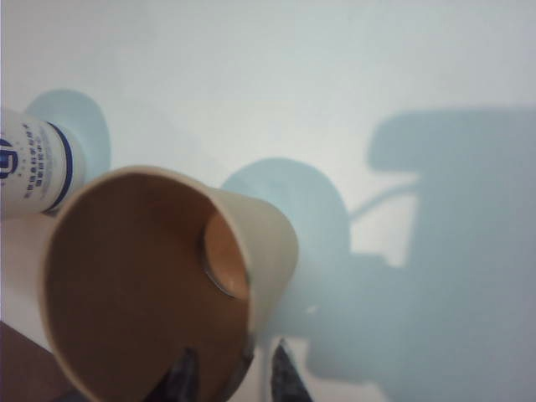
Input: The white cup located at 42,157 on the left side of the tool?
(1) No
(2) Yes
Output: 2
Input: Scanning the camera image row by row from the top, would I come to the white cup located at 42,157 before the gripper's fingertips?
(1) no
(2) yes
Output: 2
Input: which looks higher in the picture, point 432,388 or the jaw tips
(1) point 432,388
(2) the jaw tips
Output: 2
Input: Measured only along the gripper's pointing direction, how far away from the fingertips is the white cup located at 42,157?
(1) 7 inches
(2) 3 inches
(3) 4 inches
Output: 3
